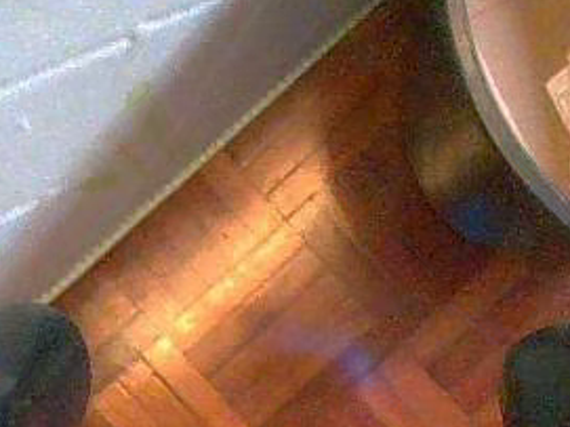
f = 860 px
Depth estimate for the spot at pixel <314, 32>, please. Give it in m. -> 0.568 metres
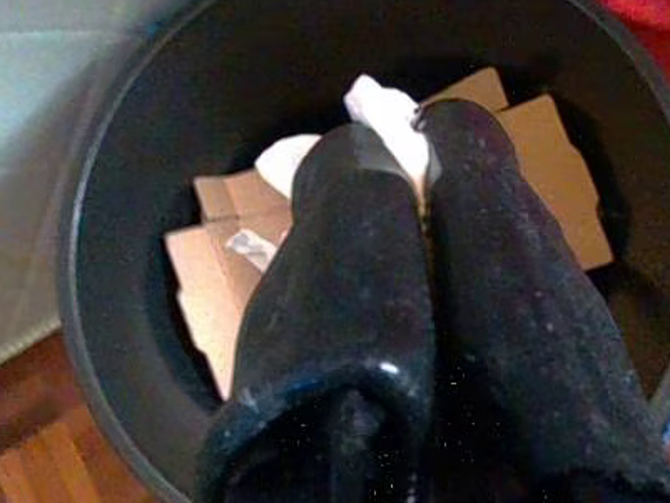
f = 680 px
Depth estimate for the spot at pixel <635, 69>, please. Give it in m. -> 0.270 metres
